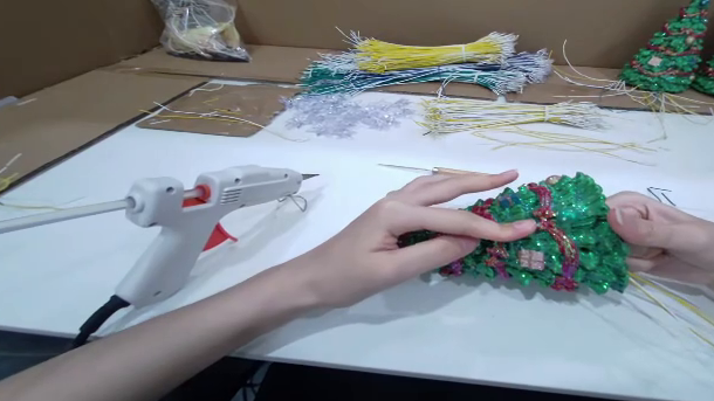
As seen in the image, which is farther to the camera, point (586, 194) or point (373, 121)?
point (373, 121)

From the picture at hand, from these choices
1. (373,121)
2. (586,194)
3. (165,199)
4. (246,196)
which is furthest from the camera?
(373,121)

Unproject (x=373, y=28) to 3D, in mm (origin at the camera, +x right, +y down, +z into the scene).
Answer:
(21, -384, 580)

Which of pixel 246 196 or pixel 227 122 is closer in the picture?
pixel 246 196

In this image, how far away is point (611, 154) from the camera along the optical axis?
13.52 inches

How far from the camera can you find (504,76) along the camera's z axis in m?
0.461

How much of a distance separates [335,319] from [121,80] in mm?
554

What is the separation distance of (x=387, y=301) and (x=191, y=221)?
0.144 metres

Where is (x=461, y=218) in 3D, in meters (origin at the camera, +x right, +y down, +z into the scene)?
(0.058, 0.014, 0.203)

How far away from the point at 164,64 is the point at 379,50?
34.5 centimetres

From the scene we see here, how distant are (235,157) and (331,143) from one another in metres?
0.097

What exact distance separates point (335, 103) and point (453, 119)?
160 millimetres

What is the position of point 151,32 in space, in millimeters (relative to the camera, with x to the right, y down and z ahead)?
(-340, -379, 664)

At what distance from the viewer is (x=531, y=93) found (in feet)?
1.505

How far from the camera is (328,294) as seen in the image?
0.703 ft

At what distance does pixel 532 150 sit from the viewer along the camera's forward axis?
366 millimetres

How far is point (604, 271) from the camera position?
192 mm

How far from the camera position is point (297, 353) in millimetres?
260

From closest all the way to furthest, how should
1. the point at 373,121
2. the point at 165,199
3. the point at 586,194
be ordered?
1. the point at 586,194
2. the point at 165,199
3. the point at 373,121

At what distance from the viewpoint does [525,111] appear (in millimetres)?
405

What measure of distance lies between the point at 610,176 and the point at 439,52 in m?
0.345

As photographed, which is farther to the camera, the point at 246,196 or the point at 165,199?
the point at 246,196

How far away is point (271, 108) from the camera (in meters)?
0.482
